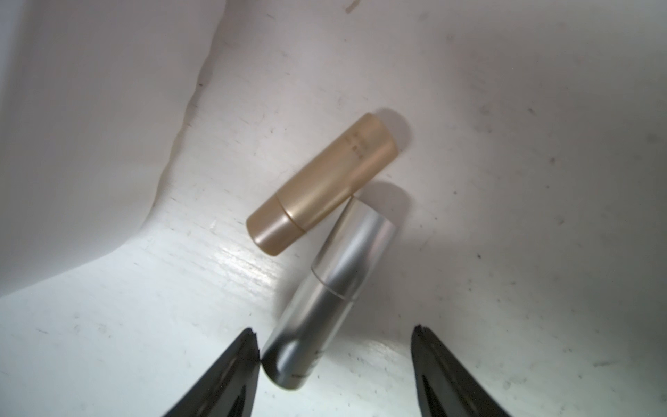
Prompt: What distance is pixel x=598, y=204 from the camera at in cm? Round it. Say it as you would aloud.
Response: Ten centimetres

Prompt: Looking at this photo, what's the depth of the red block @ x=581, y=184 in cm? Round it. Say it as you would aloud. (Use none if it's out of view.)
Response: none

